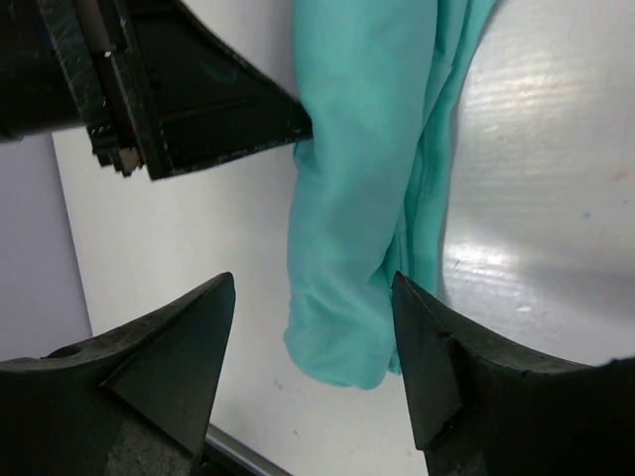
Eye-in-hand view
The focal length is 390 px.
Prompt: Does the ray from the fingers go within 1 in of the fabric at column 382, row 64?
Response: nope

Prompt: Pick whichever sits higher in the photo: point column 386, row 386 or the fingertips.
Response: The fingertips are higher in the photo.

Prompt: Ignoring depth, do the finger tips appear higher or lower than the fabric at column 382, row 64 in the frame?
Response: The finger tips are lower in the frame.

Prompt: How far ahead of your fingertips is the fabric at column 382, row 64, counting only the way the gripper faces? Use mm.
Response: Close to 75 mm.

